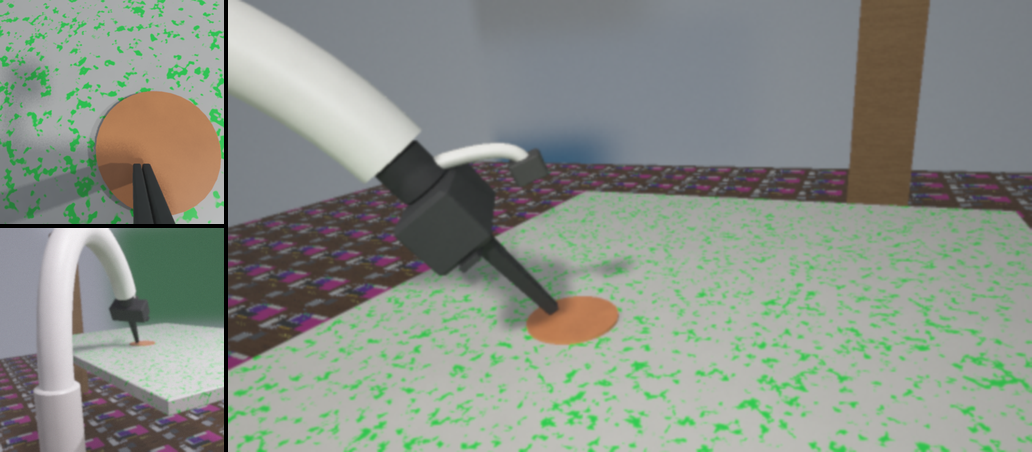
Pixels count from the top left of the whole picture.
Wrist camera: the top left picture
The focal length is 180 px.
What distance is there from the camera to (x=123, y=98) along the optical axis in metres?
0.164

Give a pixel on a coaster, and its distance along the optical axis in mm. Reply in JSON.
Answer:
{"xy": [161, 145], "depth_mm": 142}

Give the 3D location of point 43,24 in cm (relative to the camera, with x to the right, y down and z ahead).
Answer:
(-7.8, -9.9, 20.6)

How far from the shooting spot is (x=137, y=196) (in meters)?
0.097

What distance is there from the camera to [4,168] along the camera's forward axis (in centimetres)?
15.7

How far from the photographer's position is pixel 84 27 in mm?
197

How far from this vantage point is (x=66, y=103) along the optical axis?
0.557 feet

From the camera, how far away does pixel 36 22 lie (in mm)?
209

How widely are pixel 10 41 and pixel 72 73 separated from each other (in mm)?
87

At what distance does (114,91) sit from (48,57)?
8.1 cm

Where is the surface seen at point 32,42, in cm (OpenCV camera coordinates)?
(-8.7, -7.6, 19.9)

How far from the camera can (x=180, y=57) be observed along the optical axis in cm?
17.0

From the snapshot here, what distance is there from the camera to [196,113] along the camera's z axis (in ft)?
0.482

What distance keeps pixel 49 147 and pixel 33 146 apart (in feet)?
0.051
